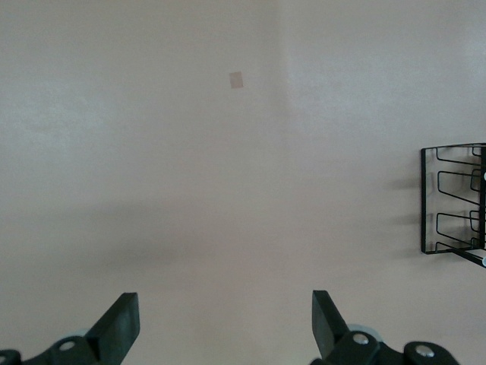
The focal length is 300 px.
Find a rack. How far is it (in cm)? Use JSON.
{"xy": [452, 224], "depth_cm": 62.5}
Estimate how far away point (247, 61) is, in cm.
56.5
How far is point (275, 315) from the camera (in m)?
0.64
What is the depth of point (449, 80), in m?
0.58
